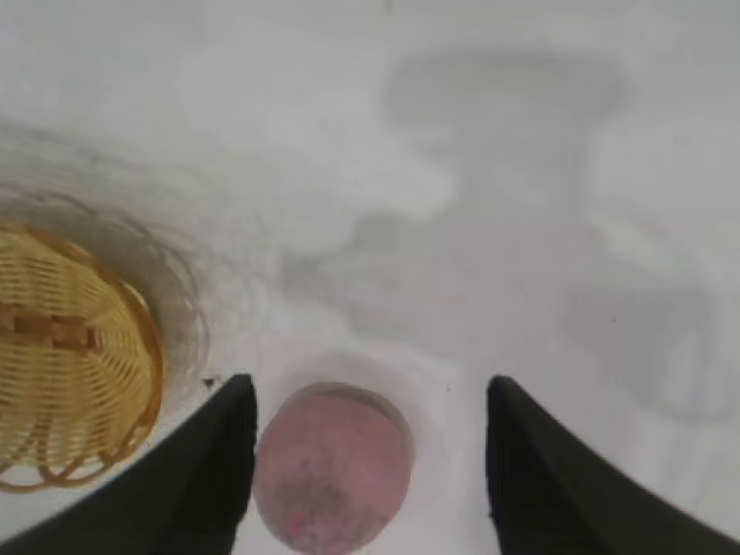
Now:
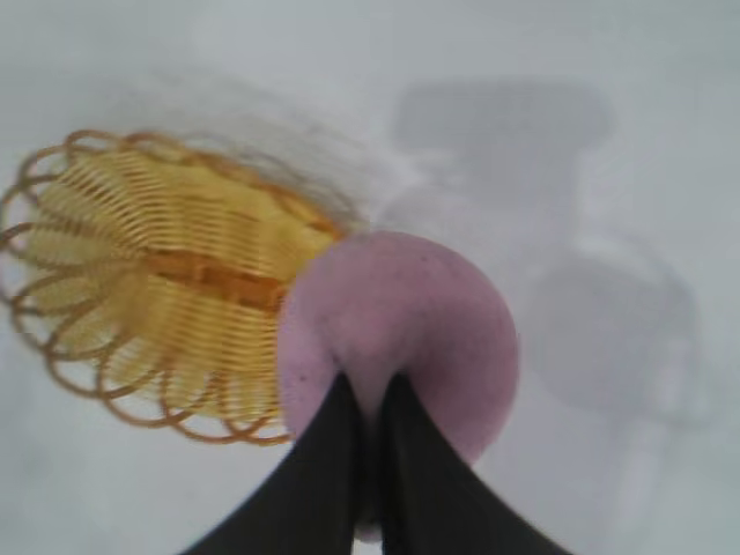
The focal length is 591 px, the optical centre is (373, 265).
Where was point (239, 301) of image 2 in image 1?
[53, 344]
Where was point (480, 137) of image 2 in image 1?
[252, 145]
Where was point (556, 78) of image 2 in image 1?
[310, 76]
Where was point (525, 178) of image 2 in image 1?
[301, 180]
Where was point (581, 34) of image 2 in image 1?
[324, 29]
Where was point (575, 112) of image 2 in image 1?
[334, 108]
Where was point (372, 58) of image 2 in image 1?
[137, 83]
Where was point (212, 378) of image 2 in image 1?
[35, 426]
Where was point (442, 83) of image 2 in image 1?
[206, 98]
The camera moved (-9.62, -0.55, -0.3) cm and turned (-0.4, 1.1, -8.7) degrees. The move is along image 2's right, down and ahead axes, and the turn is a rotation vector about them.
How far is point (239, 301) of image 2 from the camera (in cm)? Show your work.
In image 1: (53, 344)
Lens distortion: small
With the camera's turn undone = (53, 344) rotated by (0.4, -1.1, 8.7) degrees = (30, 290)
Disparity in x = 30 − 239 = -209 px
Pixels from centre = 30 − 373 = -343 px
Depth = (focal length × move right − pixels from centre × move ahead) / disparity = (591 × (-9.62) − (-343) × (-0.3)) / (-209) = (-5685.42 − 102.9) / (-209) = -5788.32 / (-209) = 27.7 cm
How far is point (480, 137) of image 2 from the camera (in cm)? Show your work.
In image 1: (252, 145)
Lens distortion: small
With the camera's turn undone = (252, 145) rotated by (0.4, -1.1, 8.7) degrees = (260, 122)
Disparity in x = 260 − 480 = -220 px
Pixels from centre = 260 − 373 = -113 px
Depth = (focal length × move right − pixels from centre × move ahead) / disparity = (591 × (-9.62) − (-113) × (-0.3)) / (-220) = (-5685.42 − 33.9) / (-220) = -5719.32 / (-220) = 26.0 cm
